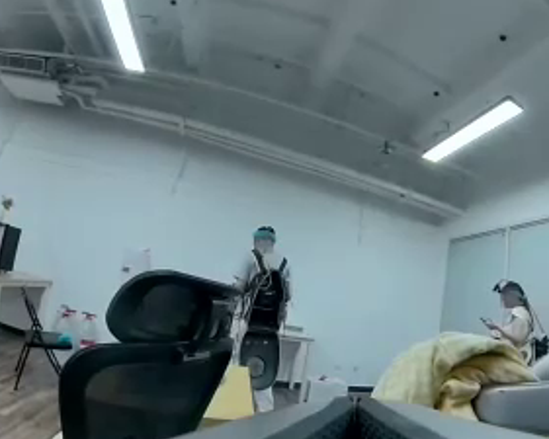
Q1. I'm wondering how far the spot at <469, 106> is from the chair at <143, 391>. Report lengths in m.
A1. 3.97 m

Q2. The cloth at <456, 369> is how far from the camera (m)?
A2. 0.14 m

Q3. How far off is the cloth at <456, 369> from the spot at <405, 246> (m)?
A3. 4.29 m

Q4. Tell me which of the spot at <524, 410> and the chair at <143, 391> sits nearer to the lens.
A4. the spot at <524, 410>

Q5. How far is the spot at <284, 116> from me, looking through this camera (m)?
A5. 3.89 m

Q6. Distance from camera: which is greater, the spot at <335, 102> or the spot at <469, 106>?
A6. the spot at <335, 102>

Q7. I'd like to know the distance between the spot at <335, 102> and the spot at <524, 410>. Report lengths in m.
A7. 4.19 m

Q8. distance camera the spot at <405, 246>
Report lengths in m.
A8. 4.02 m

